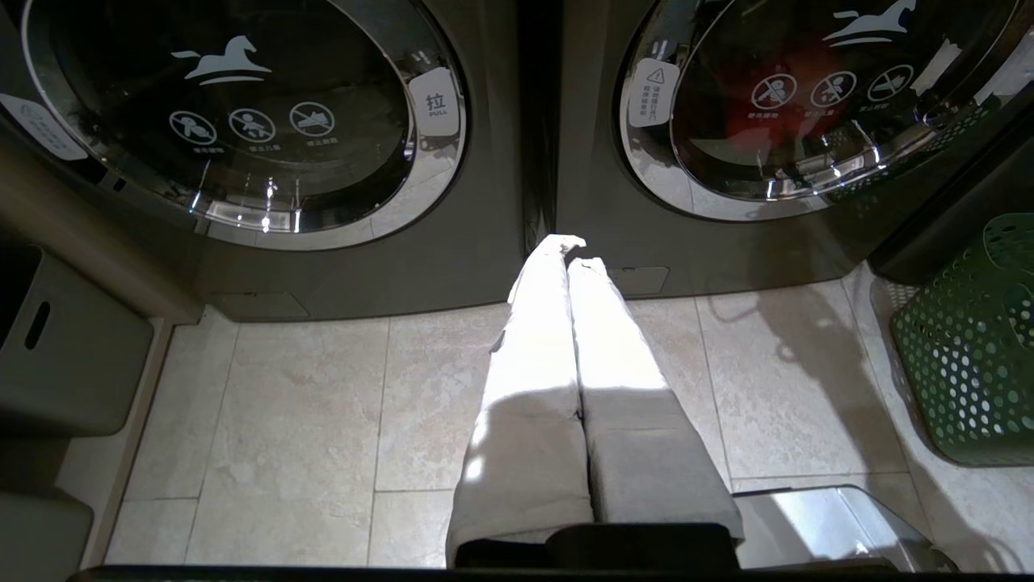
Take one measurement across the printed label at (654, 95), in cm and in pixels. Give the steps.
Physical span ≈ 5.6 cm
Edges: (629, 89), (671, 99)
Span in the image = √((671 - 629)² + (99 - 89)²) = 43 px
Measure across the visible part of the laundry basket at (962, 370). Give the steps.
Physical span ≈ 38.2 cm
Edges: (962, 253), (962, 463)
Span in the image = 463 - 253 = 210 px
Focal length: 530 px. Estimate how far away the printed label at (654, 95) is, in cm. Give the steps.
Distance = focal length · physical span / span in the image = 530 · 5.6 / 43 = 69.0 cm
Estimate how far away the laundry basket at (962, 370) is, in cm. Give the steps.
Distance = focal length · physical span / span in the image = 530 · 38.2 / 210 = 96.4 cm
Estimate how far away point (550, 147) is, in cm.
80.4
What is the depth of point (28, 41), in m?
0.550
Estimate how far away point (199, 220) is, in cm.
79.6
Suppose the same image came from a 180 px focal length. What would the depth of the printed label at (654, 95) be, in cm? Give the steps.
Distance = focal length · physical span / span in the image = 180 · 5.6 / 43 = 23.4 cm
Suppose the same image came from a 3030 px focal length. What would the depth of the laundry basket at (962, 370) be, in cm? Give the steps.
Distance = focal length · physical span / span in the image = 3030 · 38.2 / 210 = 551.2 cm
